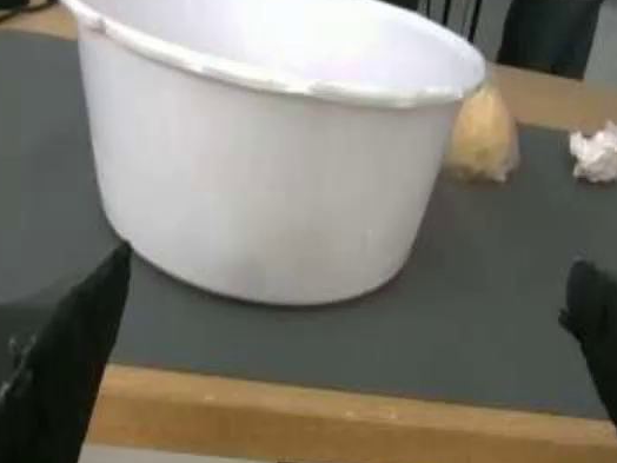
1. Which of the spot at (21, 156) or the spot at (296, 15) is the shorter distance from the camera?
Of the spot at (21, 156) and the spot at (296, 15), the shallower in depth is the spot at (21, 156).
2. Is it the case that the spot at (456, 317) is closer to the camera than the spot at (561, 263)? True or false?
true
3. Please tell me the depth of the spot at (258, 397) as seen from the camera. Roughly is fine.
The camera sees the spot at (258, 397) at a depth of 9 inches.
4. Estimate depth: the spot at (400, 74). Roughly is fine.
The depth at the spot at (400, 74) is 15 inches.
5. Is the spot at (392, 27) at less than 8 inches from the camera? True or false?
false
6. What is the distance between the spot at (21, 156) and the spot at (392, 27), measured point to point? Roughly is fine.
Measured in 3D, the distance from the spot at (21, 156) to the spot at (392, 27) is 10 inches.
